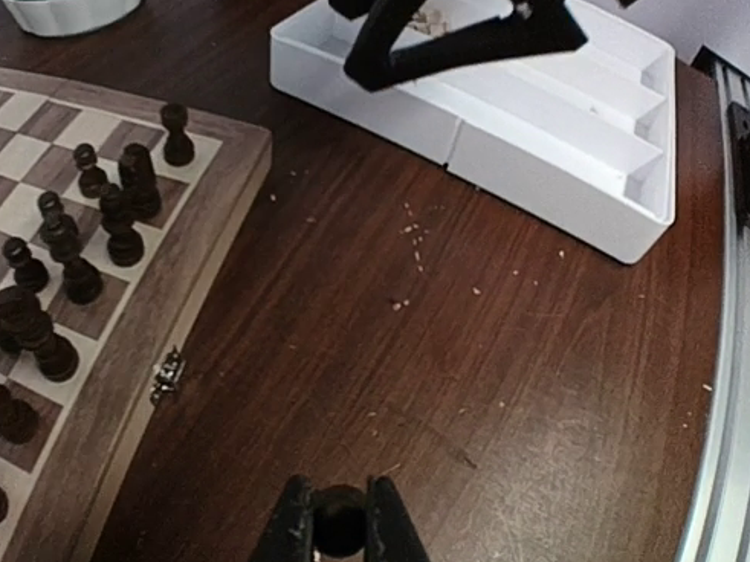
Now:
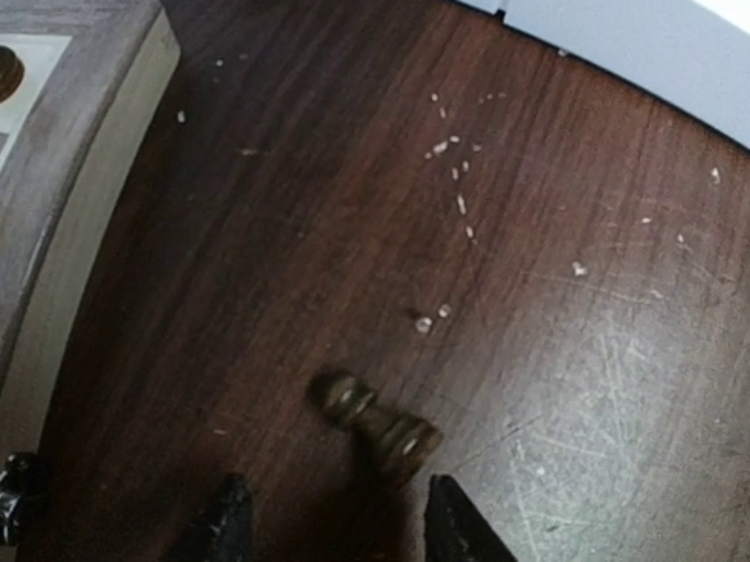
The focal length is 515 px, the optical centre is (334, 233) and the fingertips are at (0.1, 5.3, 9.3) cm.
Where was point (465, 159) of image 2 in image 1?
[420, 236]
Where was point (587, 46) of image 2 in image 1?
[493, 186]
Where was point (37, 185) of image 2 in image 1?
[210, 211]
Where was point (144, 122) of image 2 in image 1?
[253, 197]
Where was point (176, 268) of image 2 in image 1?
[271, 269]
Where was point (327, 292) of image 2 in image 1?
[348, 288]
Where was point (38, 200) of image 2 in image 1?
[212, 218]
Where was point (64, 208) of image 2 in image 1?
[226, 224]
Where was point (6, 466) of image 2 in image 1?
[167, 354]
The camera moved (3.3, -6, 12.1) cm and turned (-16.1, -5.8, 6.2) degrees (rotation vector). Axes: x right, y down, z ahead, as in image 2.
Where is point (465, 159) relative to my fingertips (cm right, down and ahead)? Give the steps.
Match in image 1: (420, 236)
Lens distortion: small
With the camera's turn undone = (420, 236) rotated by (16.1, 5.8, -6.2) degrees = (471, 73)
Shift in y = 73 - 159 = -86 px
Pixels from centre = 73 - 233 = -160 px
Depth = (focal length * move down - pixels from centre * move ahead) / shift = (515 * (-6) - (-160) * 12.1) / (-86) = (-3090 - (-1936)) / (-86) = -1154 / (-86) = 13.4 cm
Right of the camera = (x - centre x) * depth / focal length = (465 - 334) * 13.4 / 515 = 3.4 cm
Down from the camera = (y - centre y) * depth / focal length = (159 - 233) * 13.4 / 515 = -1.9 cm
From the fingertips = (right, down, depth) - fingertips = (3.4, -1.9, 13.4) - (0.1, 5.3, 9.3) = (3.3, -7.2, 4.1) cm
Would the fingertips close on that exact spot? no
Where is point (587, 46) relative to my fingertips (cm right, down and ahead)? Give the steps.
Match in image 1: (493, 186)
Lens distortion: too large to triangulate
Depth by eye ≈ 14.2 cm
Right of the camera ≈ 8.0 cm
Down from the camera ≈ -5.9 cm
From the fingertips = (right, down, depth) - fingertips = (8.0, -5.9, 14.2) - (0.1, 5.3, 9.3) = (7.9, -11.2, 4.9) cm
Would the fingertips close on that exact spot? no
